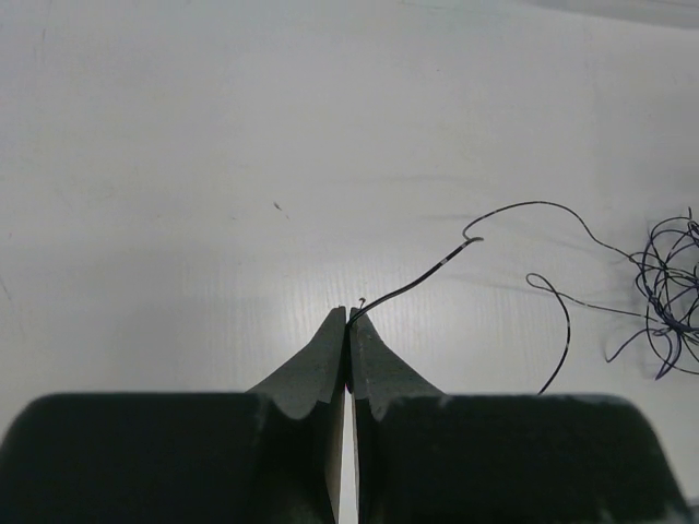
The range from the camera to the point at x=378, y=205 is 0.337 m.
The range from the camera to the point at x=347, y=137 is 0.336 m.
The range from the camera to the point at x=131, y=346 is 0.293 m.
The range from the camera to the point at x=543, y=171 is 0.369 m.
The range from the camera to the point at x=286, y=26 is 0.332 m.
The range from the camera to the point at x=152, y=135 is 0.307 m.
